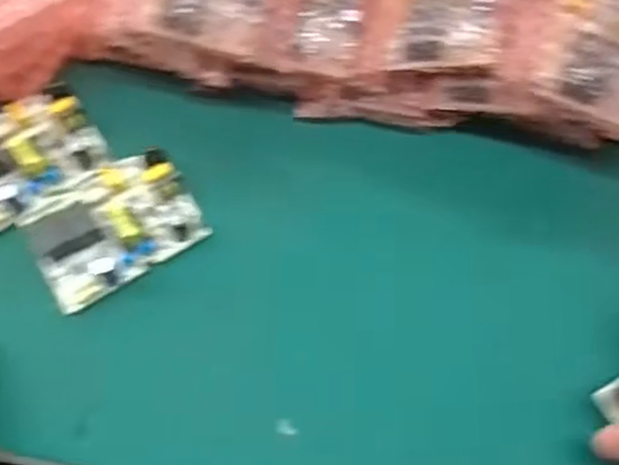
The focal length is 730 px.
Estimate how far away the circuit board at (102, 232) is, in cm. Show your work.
Opposite edges: (36, 265), (181, 180)
Actual size ≈ 8.6 cm
Size in pixels = √((181 - 36)² + (265 - 180)²) = 168 px
Distance = focal length · actual size / size in pixels = 730 · 8.6 / 168 = 37.4 cm
